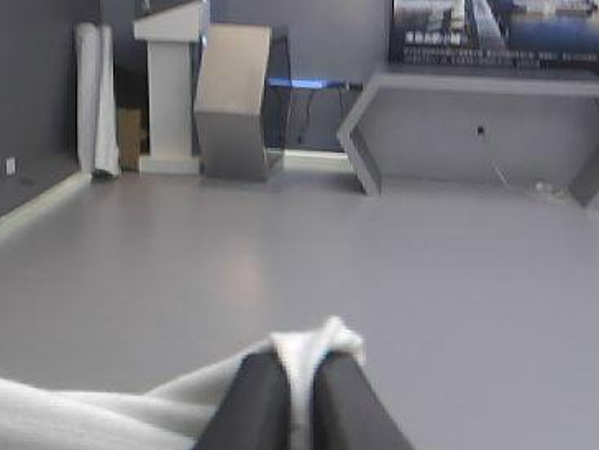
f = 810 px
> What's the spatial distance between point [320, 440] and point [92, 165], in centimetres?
264.7 centimetres or so.
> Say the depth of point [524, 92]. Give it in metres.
Its depth is about 2.674 metres.
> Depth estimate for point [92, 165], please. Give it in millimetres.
It's about 2647 millimetres away.
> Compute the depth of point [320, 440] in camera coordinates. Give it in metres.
I'd estimate 0.099 metres.
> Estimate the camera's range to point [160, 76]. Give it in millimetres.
2648 millimetres or so.
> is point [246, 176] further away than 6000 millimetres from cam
No.
